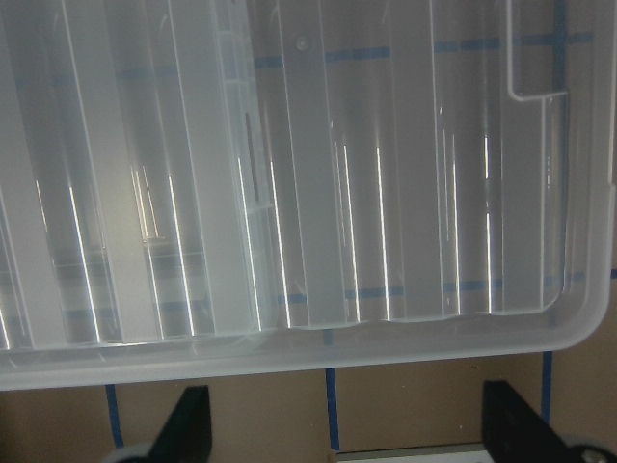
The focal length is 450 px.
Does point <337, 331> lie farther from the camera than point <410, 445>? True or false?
false
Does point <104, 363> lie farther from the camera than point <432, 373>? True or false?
false
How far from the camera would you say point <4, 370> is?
Roughly 11.6 in from the viewpoint.
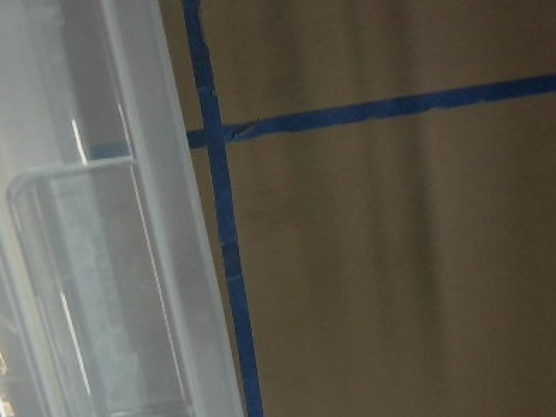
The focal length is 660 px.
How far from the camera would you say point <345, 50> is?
Roughly 14.1 in from the viewpoint.
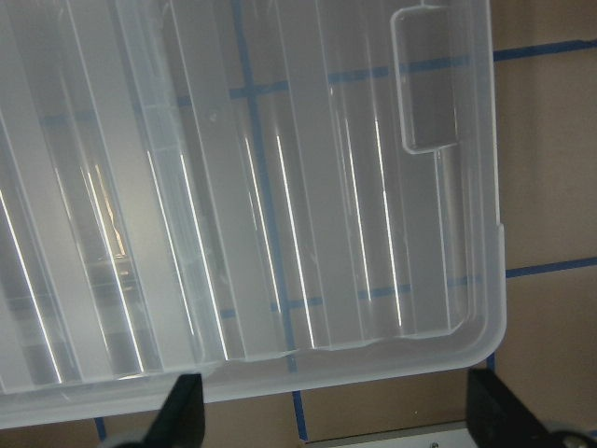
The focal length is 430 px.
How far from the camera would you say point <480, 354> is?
Roughly 11.3 in from the viewpoint.
